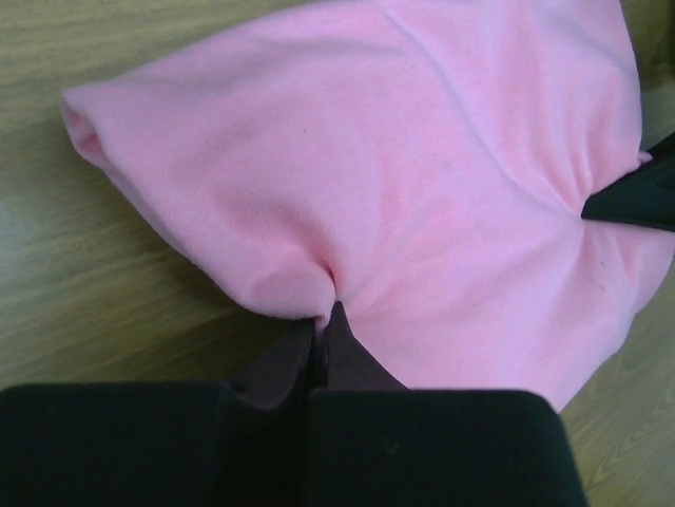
### What's the camera depth reading for the surface at (553, 323)? [centimeters]
Somewhere near 19.7 cm.

### What's the camera depth reading for the surface at (380, 156)? [centimeters]
Somewhere near 15.1 cm.

### What's the camera depth reading for the surface at (200, 17)? [centimeters]
Somewhere near 12.4 cm.

